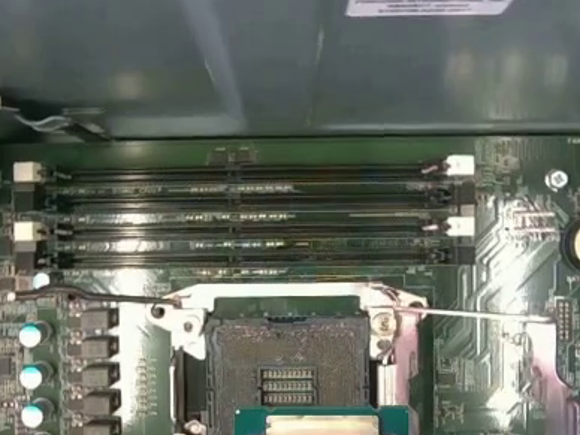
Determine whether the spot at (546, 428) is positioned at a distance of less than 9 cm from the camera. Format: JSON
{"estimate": false}
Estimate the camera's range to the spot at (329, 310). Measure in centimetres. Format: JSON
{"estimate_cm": 21.4}
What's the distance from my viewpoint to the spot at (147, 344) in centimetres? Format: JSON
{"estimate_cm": 21.5}
